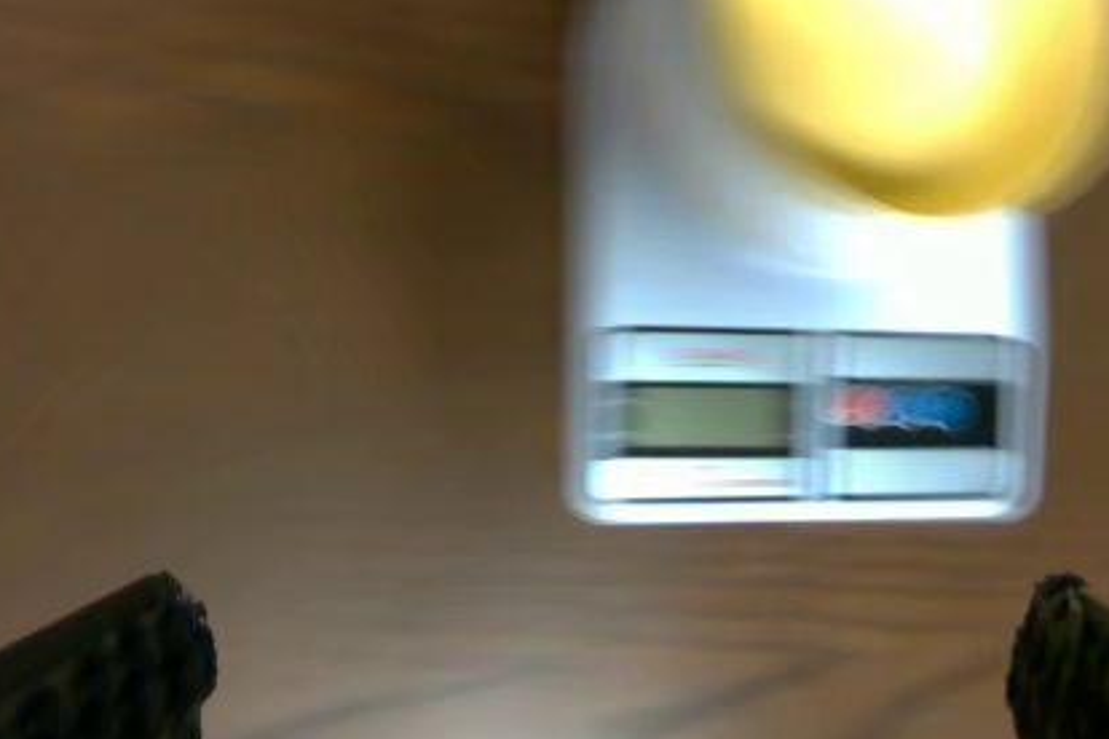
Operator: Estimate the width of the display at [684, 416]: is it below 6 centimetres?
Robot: Yes
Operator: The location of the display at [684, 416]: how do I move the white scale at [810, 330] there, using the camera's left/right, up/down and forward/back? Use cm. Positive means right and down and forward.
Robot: (-4.1, 2.7, -0.6)
